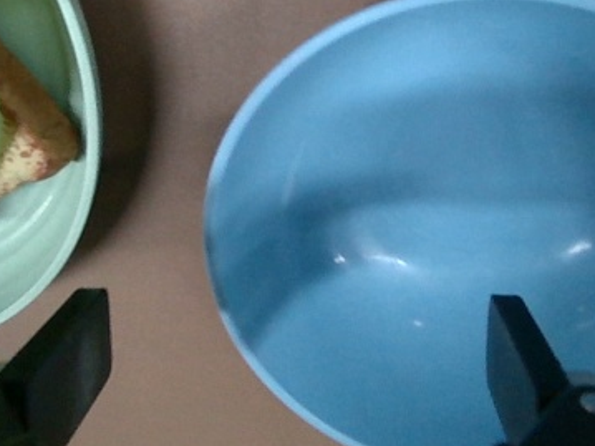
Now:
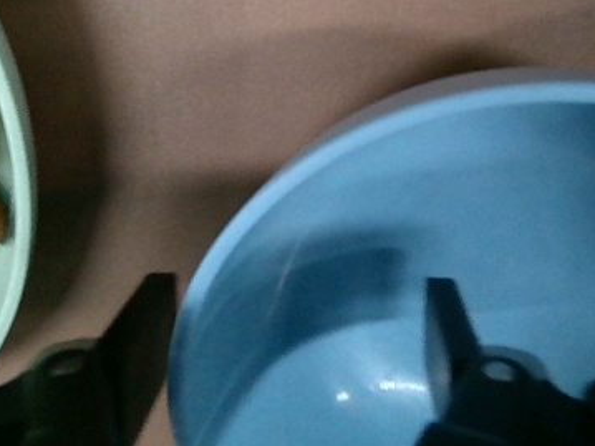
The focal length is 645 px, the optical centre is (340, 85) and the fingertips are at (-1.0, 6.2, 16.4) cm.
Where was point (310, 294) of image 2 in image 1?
[320, 194]
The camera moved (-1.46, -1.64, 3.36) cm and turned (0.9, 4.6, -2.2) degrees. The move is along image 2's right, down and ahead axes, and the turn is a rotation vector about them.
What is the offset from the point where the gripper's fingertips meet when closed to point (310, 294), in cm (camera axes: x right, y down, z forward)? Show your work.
Same point in image 1: (320, 194)
Lens distortion: small
Corrected for the turn = (320, 194) rotated by (-0.9, -4.6, 2.2) degrees = (263, 203)
Parallax in y = 203 - 294 = -91 px
Pixels from centre = 203 - 85 = 118 px
Depth = (focal length * move down - pixels from centre * move ahead) / parallax = (645 * (-1.64) - 118 * 3.36) / (-91) = (-1057.8 - 396.48) / (-91) = -1454.28 / (-91) = 16.0 cm
Right of the camera = (x - centre x) * depth / focal length = (310 - 340) * 16.0 / 645 = -0.7 cm
Down from the camera = (y - centre y) * depth / focal length = (294 - 85) * 16.0 / 645 = 5.2 cm
From the fingertips = (right, down, depth) - fingertips = (-0.7, 5.2, 16.0) - (-1.0, 6.2, 16.4) = (0.3, -1.0, -0.4) cm
Between the fingers? maybe
